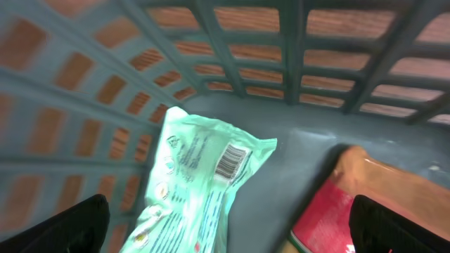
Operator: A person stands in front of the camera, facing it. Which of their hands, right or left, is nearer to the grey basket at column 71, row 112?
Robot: right
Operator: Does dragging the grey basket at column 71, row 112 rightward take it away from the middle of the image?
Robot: no
